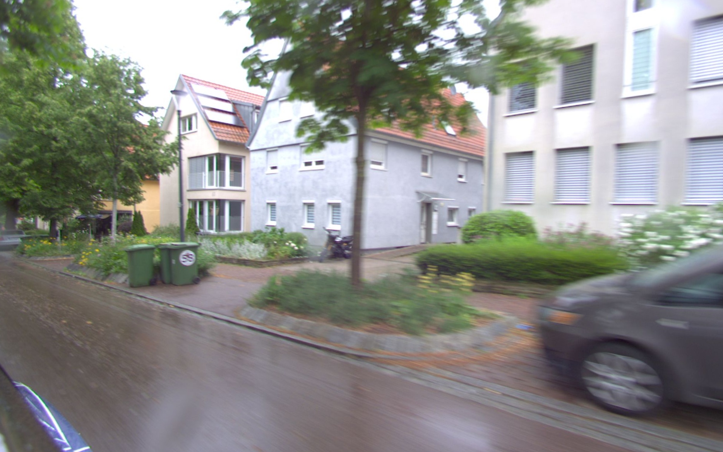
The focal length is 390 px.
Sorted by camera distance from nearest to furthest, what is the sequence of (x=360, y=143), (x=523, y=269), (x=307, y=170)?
1. (x=360, y=143)
2. (x=523, y=269)
3. (x=307, y=170)

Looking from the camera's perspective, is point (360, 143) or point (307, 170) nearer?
point (360, 143)

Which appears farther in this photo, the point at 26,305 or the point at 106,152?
the point at 106,152

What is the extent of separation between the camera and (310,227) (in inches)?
712

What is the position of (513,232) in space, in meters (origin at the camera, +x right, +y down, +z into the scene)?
(4.10, 0.18, 10.49)

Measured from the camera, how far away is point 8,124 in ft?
65.0

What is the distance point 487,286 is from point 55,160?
21.6 meters

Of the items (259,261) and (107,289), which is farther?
(259,261)

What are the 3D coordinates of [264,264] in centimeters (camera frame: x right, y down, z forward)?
(-335, 128, 1323)

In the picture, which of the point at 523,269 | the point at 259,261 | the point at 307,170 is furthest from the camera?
the point at 307,170

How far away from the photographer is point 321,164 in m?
18.0

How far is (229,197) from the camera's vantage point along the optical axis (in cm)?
2390

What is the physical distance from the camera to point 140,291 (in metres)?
9.61

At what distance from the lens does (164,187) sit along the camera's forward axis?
1108 inches

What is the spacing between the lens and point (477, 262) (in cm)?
842

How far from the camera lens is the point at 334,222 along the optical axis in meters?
17.4

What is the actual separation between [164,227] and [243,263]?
57.9 ft

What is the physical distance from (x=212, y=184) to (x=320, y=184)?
9.81m

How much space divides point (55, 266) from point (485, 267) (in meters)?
17.1

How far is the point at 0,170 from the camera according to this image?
1796cm

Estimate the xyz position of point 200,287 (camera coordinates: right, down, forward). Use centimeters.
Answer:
(-415, 153, 989)

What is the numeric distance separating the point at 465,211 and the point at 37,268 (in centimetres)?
2059

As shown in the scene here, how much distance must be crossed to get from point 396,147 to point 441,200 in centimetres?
339
